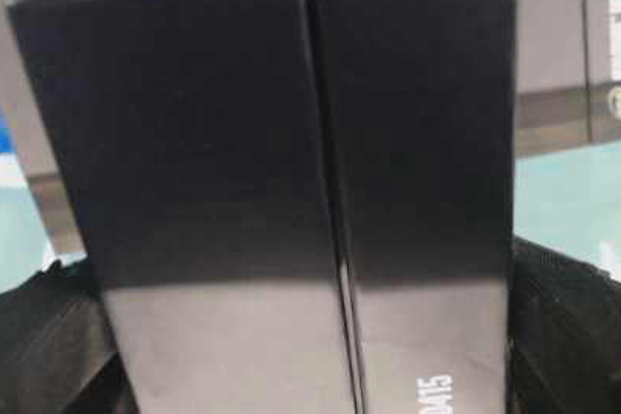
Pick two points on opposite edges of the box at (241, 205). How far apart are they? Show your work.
True size ≈ 5.2 cm
Edges: (72, 205), (512, 205)
Size in pixels = 512 - 72 = 440 px
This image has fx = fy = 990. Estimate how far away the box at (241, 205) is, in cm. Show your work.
Depth = focal length · true size / size in pixels = 990 · 5.2 / 440 = 11.7 cm
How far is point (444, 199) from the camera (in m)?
0.12
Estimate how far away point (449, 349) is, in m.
0.13
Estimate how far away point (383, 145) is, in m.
0.11
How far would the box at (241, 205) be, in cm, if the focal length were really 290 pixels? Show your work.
Depth = focal length · true size / size in pixels = 290 · 5.2 / 440 = 3.4 cm
